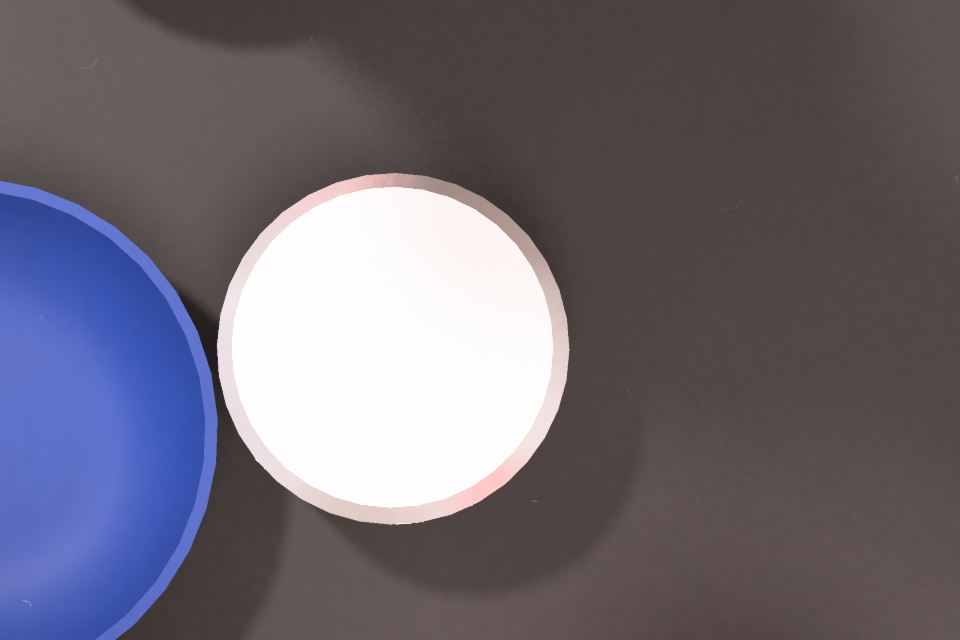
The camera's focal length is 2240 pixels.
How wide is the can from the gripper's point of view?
about 84 millimetres
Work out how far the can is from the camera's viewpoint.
about 537 millimetres
